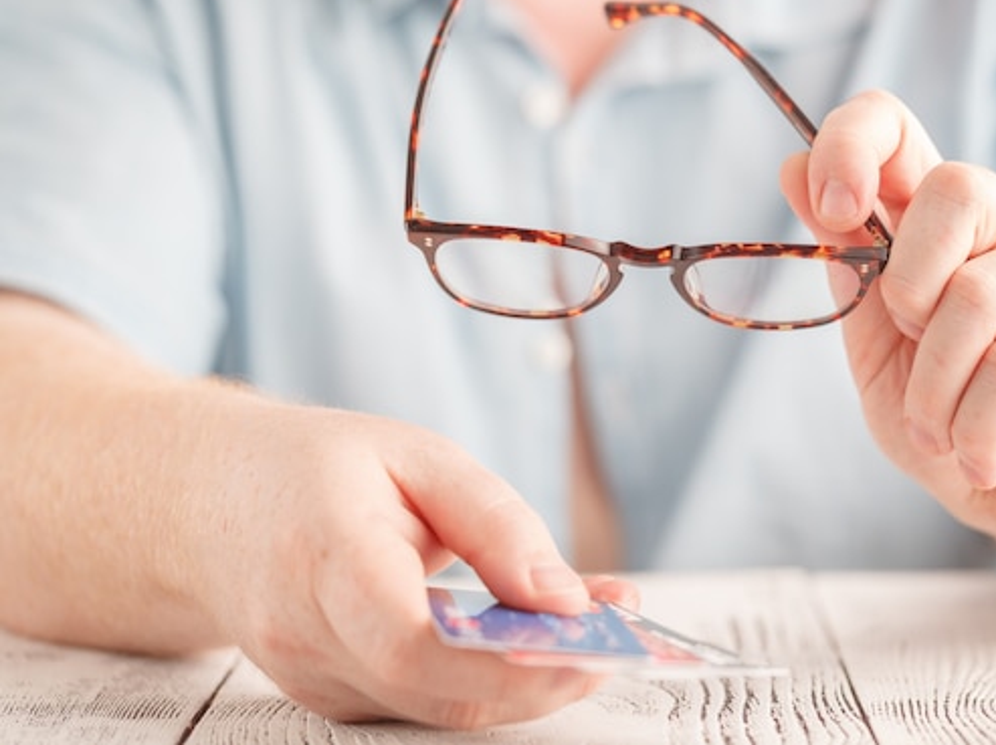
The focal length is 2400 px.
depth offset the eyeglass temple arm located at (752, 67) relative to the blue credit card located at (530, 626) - 111mm
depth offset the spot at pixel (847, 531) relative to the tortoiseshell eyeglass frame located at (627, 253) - 315mm
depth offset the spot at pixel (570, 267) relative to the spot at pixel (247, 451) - 267mm
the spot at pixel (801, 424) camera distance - 966mm
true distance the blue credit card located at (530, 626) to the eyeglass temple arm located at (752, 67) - 195mm
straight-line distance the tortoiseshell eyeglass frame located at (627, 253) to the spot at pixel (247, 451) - 117mm
